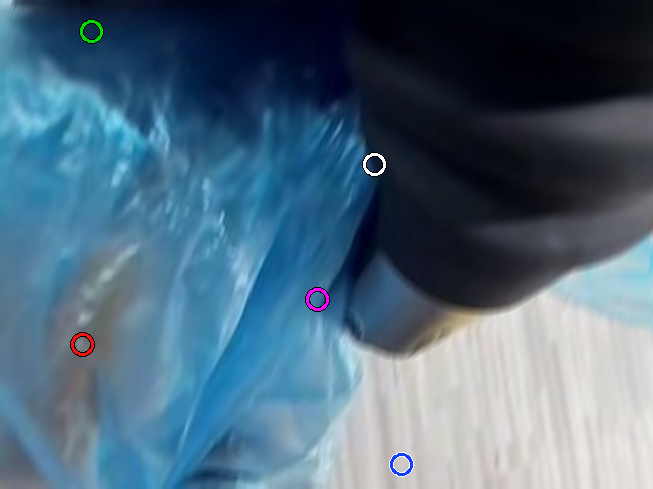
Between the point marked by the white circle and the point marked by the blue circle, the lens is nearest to the point marked by the white circle.
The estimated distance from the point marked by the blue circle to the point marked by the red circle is 1.03 m.
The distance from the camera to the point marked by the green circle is 0.08 m.
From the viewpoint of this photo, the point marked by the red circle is 0.09 m away.
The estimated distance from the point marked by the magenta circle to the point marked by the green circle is 0.05 m.
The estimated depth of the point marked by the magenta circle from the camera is 0.09 m.
